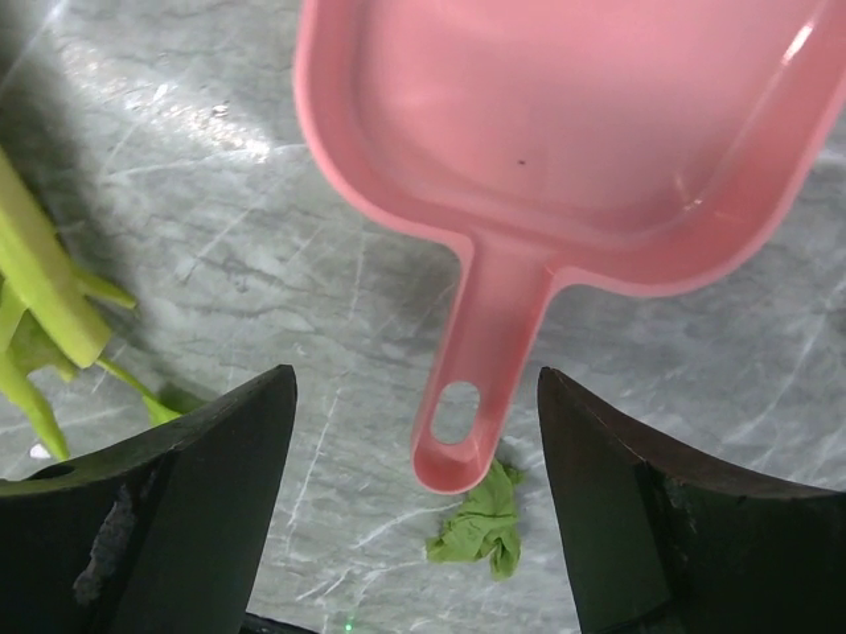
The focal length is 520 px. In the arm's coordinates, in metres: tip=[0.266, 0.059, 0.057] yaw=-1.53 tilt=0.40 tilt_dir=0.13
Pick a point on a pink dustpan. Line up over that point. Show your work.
Pink dustpan: pixel (621, 145)
Spot straight below the gripper: (424, 305)
Offset right in the picture ≈ 0.062 m
Offset up in the picture ≈ 0.058 m
Picture right, in the arm's axes = (cos(yaw), sin(yaw)) = (cos(-1.53), sin(-1.53)) = (0.041, -0.999)
Picture up, in the arm's axes = (-sin(yaw), cos(yaw)) = (0.999, 0.041)
Move = offset right * picture right + offset up * picture up = 0.062 * (0.041, -0.999) + 0.058 * (0.999, 0.041) = (0.060, -0.060) m
Goal = tip + move = (0.266, 0.059) + (0.060, -0.060) = (0.326, -0.001) m
Length of the move = sqrt(0.060^2 + (-0.060)^2) = 0.085 m
Lined up already (within 0.02 m)? 0.085 >= 0.02, so no
